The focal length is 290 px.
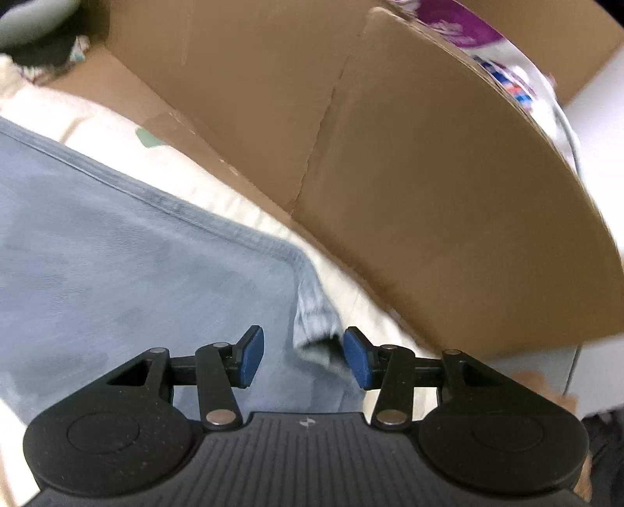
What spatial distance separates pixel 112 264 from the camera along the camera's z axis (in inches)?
7.61

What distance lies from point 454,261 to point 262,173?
0.589 feet

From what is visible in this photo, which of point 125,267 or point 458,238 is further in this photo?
point 125,267

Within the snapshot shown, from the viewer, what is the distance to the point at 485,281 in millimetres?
161

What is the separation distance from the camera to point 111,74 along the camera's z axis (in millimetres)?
285

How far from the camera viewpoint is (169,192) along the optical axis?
0.236m

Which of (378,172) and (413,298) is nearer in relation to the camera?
(378,172)

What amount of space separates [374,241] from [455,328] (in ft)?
0.310

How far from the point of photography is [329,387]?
0.679 feet

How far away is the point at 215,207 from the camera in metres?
0.245

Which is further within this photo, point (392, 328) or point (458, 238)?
point (392, 328)

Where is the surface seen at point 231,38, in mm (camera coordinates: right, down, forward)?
(-66, -186, 176)

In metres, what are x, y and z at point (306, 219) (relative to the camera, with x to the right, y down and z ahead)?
(-0.005, -0.040, 0.249)

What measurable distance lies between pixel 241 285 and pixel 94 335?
0.414 ft

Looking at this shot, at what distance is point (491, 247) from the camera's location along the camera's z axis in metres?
0.146

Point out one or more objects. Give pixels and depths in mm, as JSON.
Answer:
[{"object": "cardboard", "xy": [428, 202], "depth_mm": 158}, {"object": "cream sheet", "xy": [218, 187], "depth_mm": 255}, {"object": "jeans", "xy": [128, 249], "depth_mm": 203}]

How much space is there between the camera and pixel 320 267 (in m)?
0.248

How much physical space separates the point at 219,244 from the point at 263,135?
0.098m
